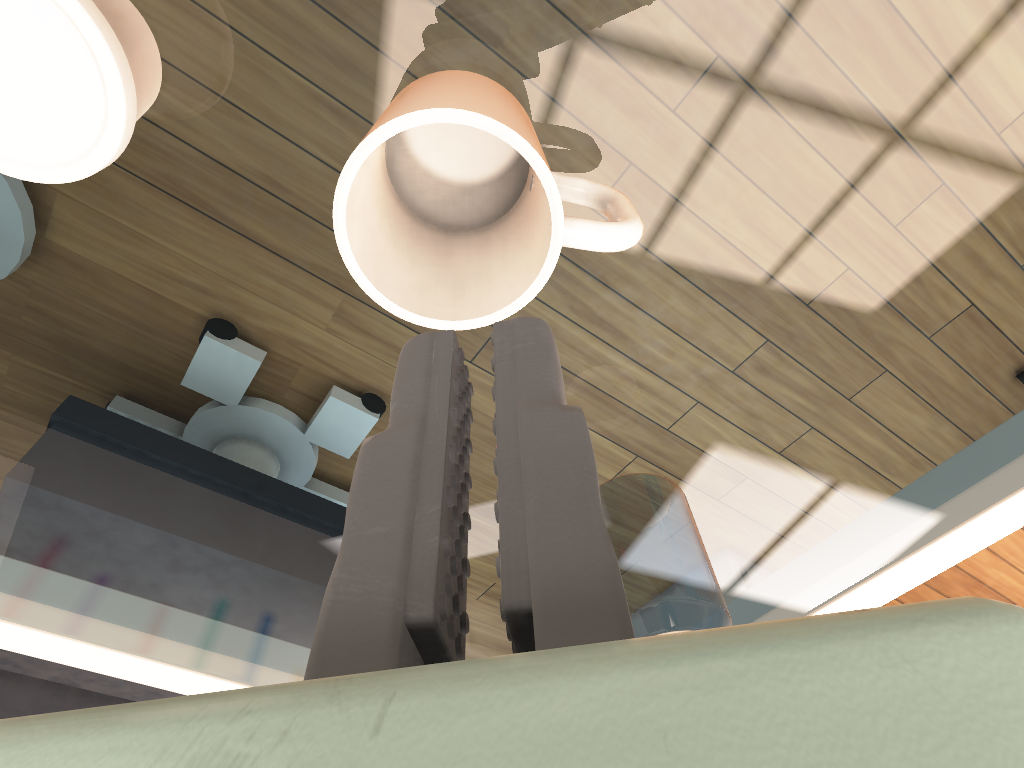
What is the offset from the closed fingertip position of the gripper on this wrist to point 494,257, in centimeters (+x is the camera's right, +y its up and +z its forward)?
(-0.1, 3.5, 11.5)

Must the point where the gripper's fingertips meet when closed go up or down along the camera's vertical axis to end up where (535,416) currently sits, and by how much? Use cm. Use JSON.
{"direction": "down", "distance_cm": 2.3}

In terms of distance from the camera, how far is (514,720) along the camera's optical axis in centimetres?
3.8

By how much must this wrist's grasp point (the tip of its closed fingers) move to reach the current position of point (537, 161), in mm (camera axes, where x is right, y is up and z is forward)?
(15, 50, 48)

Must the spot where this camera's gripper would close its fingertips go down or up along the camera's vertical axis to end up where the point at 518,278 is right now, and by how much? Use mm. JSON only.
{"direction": "up", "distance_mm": 21}

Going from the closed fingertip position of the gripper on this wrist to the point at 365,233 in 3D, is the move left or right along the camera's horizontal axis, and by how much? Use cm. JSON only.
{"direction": "left", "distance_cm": 4.7}

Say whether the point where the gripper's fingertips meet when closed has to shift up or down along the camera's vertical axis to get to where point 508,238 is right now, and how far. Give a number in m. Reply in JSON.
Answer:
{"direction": "up", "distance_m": 0.044}

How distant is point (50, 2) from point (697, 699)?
25.3 cm

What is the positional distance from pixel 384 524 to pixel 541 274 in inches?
5.71

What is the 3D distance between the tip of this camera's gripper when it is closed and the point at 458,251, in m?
0.14

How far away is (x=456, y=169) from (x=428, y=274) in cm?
5.7

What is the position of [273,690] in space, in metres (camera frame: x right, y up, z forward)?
(-0.018, -0.023, 0.043)

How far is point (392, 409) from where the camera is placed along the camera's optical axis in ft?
0.31

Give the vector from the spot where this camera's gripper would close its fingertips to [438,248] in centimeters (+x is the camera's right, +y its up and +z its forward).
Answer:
(-2.6, 4.1, 12.7)

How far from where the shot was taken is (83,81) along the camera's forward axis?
0.20m

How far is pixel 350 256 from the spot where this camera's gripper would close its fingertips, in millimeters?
84

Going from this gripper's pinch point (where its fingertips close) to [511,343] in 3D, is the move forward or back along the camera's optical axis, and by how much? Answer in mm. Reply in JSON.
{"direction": "back", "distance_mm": 31}

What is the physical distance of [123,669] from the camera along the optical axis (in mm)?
501

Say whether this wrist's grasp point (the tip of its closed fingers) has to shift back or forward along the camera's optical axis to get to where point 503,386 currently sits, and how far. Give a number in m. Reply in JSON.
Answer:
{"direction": "back", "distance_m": 0.040}

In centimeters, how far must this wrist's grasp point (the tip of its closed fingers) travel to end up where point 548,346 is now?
3.8
